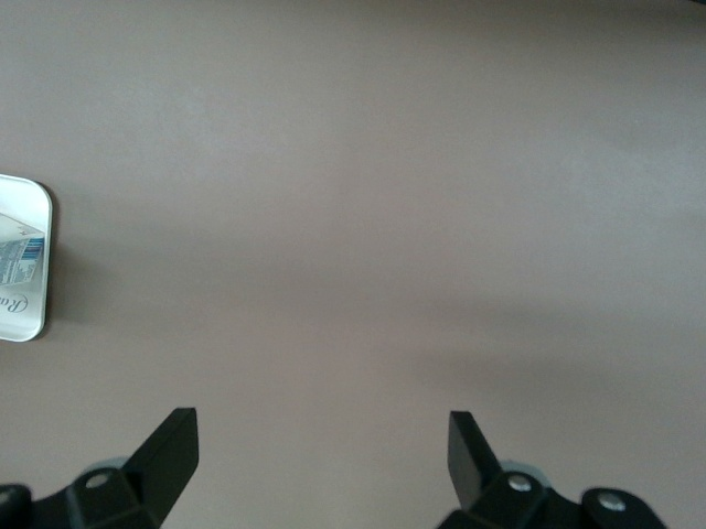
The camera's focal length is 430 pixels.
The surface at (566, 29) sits 51.0 centimeters from the camera.
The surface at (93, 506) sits 9.7 centimeters from the camera.
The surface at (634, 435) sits 58.3 centimeters from the camera.
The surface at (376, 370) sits 58.0 centimeters from the camera.
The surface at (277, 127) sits 53.5 centimeters from the camera.
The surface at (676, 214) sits 54.0 centimeters from the camera.
